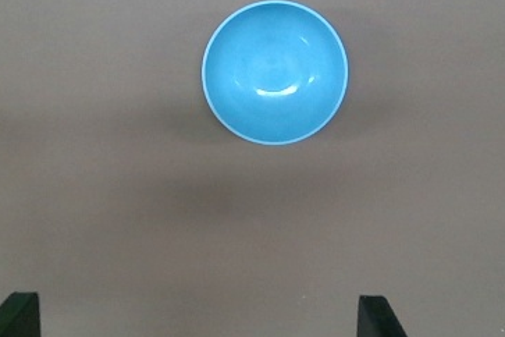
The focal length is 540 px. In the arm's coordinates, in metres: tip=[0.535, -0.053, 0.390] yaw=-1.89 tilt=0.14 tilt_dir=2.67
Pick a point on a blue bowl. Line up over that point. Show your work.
Blue bowl: pixel (276, 63)
Where the gripper would land: (232, 79)
Error right in the picture ≈ 0.043 m
Error up in the picture ≈ 0.013 m
Picture right, in the arm's axes = (cos(yaw), sin(yaw)) = (cos(-1.89), sin(-1.89)) = (-0.314, -0.949)
Picture up, in the arm's axes = (-sin(yaw), cos(yaw)) = (0.949, -0.314)
Move = error right * picture right + error up * picture up = 0.043 * (-0.314, -0.949) + 0.013 * (0.949, -0.314) = (-0.001, -0.045) m
Goal = tip + move = (0.535, -0.053) + (-0.001, -0.045) = (0.534, -0.098) m
Length of the move = sqrt((-0.001)^2 + (-0.045)^2) = 0.045 m
Lined up already (within 0.02 m)? 0.045 >= 0.02, so no
